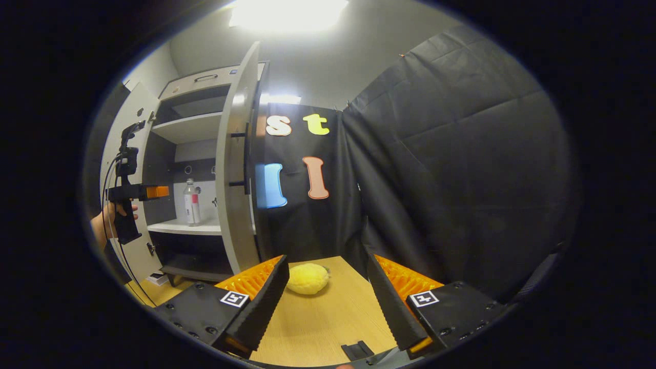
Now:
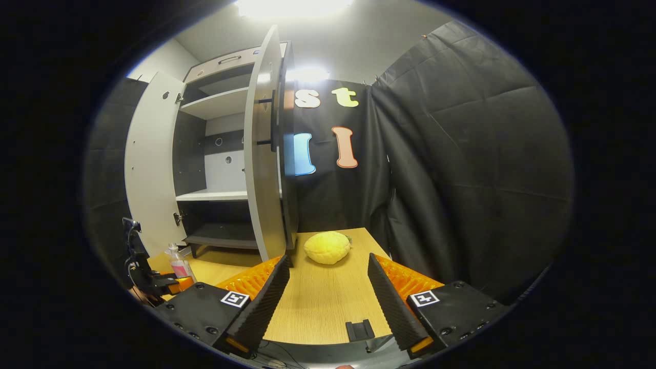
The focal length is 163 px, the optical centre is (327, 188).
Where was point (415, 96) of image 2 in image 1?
[386, 122]
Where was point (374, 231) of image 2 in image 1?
[350, 259]
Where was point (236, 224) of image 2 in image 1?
[207, 257]
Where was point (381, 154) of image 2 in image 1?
[352, 183]
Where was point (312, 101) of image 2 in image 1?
[283, 129]
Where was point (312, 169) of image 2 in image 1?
[284, 201]
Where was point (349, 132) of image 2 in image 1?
[320, 162]
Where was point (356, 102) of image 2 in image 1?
[327, 130]
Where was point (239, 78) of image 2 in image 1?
[213, 100]
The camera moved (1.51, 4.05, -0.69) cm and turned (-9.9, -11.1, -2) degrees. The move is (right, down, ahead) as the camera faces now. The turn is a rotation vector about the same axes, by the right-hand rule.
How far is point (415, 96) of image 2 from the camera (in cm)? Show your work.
In image 1: (386, 122)
Lens distortion: too large to triangulate
Depth ≈ 68.9 cm
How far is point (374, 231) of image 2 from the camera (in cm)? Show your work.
In image 1: (350, 259)
Lens distortion: too large to triangulate
Depth ≈ 109.8 cm
